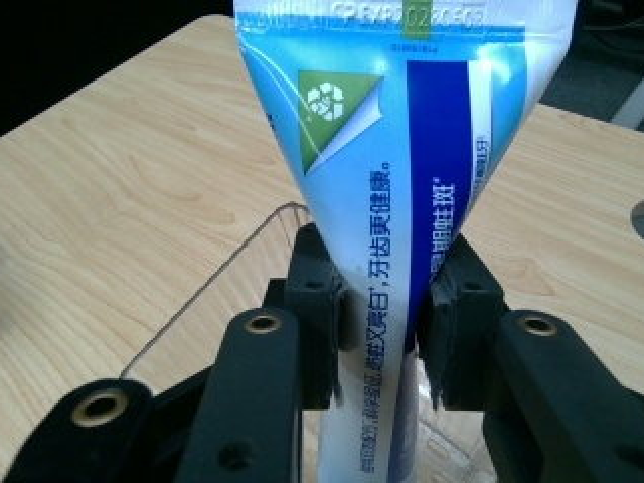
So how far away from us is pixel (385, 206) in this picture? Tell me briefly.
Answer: About 7.4 cm.
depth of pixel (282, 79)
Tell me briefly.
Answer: It's 6.9 cm away.
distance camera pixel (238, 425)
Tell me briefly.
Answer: Pixel (238, 425) sits about 5.2 cm away.
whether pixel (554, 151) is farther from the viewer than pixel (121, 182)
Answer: No.
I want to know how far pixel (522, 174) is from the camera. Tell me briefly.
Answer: Depth: 31.5 cm.
